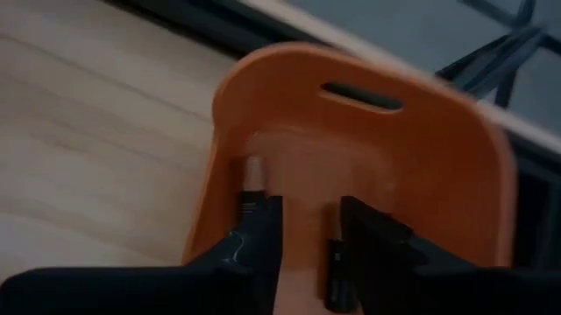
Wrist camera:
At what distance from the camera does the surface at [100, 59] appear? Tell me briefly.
It's roughly 0.138 meters from the lens.
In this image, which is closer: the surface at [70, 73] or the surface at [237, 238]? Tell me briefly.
That would be the surface at [237, 238].
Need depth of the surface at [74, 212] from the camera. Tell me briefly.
Depth: 0.129 meters.
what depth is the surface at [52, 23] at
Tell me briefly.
0.136 meters, roughly.
